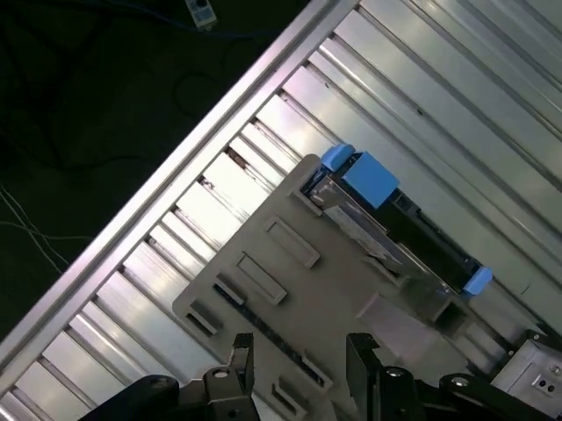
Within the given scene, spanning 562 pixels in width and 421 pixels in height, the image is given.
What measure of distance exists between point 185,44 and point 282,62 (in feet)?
3.224

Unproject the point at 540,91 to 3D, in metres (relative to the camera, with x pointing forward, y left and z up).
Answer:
(0.351, -0.266, 0.125)

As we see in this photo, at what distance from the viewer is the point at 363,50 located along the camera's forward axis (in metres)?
0.353

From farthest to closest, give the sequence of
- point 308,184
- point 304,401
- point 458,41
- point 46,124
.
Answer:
point 46,124 > point 458,41 > point 304,401 > point 308,184

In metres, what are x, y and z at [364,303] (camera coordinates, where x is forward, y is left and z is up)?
(0.336, -0.083, -0.086)

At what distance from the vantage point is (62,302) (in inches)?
13.77

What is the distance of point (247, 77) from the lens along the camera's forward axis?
1.155ft

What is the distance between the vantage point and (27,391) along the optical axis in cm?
33.8

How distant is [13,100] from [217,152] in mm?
1219

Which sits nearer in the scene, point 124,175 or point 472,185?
point 472,185

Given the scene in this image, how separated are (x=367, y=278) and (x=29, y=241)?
1249mm

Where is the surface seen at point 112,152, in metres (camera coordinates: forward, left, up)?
(1.175, 0.563, 0.211)

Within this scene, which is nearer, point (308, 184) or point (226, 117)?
point (308, 184)

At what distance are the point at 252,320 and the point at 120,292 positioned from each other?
0.450 feet

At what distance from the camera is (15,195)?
1.169 meters

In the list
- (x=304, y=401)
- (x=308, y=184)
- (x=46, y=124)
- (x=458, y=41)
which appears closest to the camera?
(x=308, y=184)

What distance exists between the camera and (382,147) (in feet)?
1.150

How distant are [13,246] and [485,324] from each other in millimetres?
1378

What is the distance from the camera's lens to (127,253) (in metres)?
0.347

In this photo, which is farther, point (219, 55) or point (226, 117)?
point (219, 55)

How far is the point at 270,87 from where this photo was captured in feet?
1.155

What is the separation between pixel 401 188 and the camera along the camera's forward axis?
13.73 inches

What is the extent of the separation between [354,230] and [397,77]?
0.609ft
